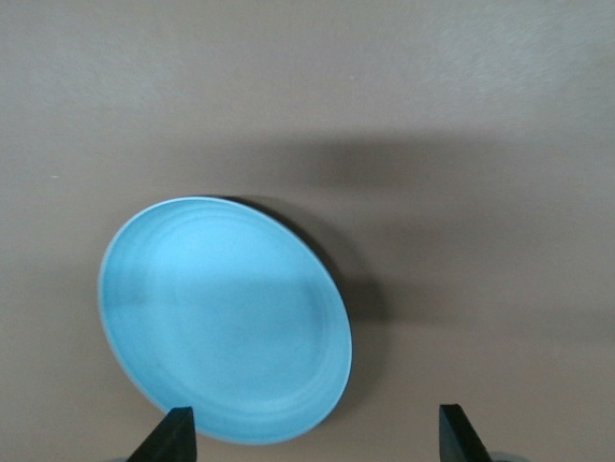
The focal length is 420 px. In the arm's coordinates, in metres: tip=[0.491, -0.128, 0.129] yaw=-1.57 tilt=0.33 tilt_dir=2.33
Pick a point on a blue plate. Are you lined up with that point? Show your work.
Blue plate: at (222, 312)
Going straight down, the gripper lands at: (378, 278)
Error right in the picture ≈ -0.123 m
Error up in the picture ≈ -0.038 m
Picture right, in the arm's axes = (cos(yaw), sin(yaw)) = (cos(-1.57), sin(-1.57)) = (0.001, -1.000)
Picture up, in the arm's axes = (-sin(yaw), cos(yaw)) = (1.000, 0.001)
Move = error right * picture right + error up * picture up = -0.123 * (0.001, -1.000) + (-0.038) * (1.000, 0.001) = (-0.038, 0.123) m
New position = tip + move = (0.491, -0.128) + (-0.038, 0.123) = (0.453, -0.005) m
Length of the move = sqrt((-0.038)^2 + 0.123^2) = 0.129 m
Lined up (within 0.02 m)? 0.129 >= 0.02, so no
